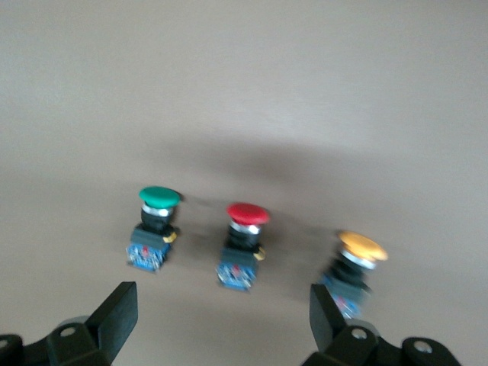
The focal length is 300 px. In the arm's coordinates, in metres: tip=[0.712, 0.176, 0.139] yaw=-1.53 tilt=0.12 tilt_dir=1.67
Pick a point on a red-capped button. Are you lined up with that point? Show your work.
Red-capped button: pixel (245, 213)
Spot straight below the gripper: (247, 233)
Gap right in the picture ≈ -0.001 m
Gap up in the picture ≈ 0.020 m
Picture right, in the arm's axes = (cos(yaw), sin(yaw)) = (cos(-1.53), sin(-1.53)) = (0.041, -0.999)
Picture up, in the arm's axes = (-sin(yaw), cos(yaw)) = (0.999, 0.041)
Move = gap right × picture right + gap up × picture up = -0.001 × (0.041, -0.999) + 0.020 × (0.999, 0.041) = (0.020, 0.002) m
Target = tip + move = (0.712, 0.176) + (0.020, 0.002) = (0.732, 0.178) m
Length of the move = √(0.020² + 0.002²) = 0.02010 m
Lined up (within 0.02 m)? 0.02010 ≥ 0.02, so no
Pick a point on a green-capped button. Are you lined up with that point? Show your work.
Green-capped button: pixel (158, 197)
Spot straight below the gripper: (247, 233)
Gap right in the picture ≈ -0.084 m
Gap up in the picture ≈ 0.034 m
Picture right, in the arm's axes = (cos(yaw), sin(yaw)) = (cos(-1.53), sin(-1.53)) = (0.041, -0.999)
Picture up, in the arm's axes = (-sin(yaw), cos(yaw)) = (0.999, 0.041)
Move = gap right × picture right + gap up × picture up = -0.084 × (0.041, -0.999) + 0.034 × (0.999, 0.041) = (0.031, 0.085) m
Target = tip + move = (0.712, 0.176) + (0.031, 0.085) = (0.743, 0.261) m
Length of the move = √(0.031² + 0.085²) = 0.090 m
Lined up (within 0.02 m)? 0.090 ≥ 0.02, so no
